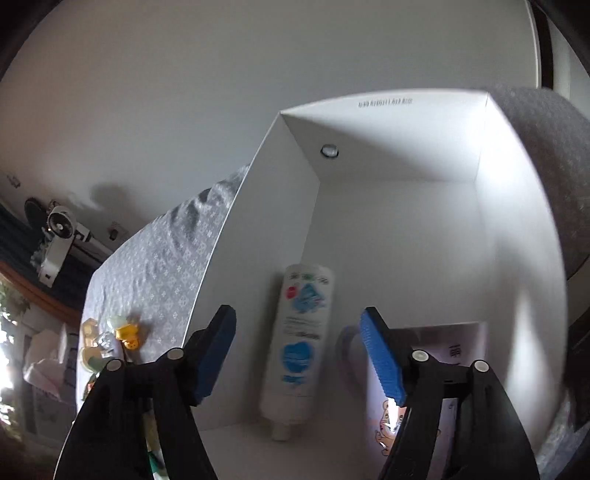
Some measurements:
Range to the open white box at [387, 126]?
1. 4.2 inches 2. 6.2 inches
2.
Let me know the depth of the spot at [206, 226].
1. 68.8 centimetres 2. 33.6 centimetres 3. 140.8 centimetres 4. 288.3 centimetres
2.
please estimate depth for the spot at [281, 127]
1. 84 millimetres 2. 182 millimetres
2.
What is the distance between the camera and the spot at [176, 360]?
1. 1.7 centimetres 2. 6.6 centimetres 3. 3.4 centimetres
2.
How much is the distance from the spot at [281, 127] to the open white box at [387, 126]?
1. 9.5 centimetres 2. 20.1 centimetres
1.
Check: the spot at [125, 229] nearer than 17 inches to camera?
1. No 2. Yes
1.
